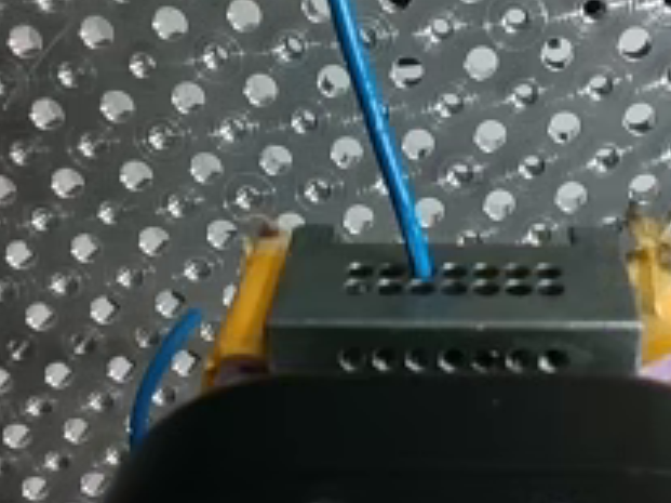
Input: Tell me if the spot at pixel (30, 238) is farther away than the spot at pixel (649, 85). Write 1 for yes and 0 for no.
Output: 1
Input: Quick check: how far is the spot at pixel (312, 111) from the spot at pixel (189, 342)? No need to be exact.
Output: 3 in
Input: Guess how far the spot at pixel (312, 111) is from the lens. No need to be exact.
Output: 11 in
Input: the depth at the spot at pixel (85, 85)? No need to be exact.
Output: 12 in
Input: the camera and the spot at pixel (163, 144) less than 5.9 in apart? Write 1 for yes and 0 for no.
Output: 0
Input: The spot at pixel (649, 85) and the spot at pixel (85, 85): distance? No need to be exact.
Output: 6 in
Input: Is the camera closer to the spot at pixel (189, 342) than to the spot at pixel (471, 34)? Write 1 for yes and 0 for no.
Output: 0
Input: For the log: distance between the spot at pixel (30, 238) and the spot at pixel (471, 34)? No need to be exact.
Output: 6 in
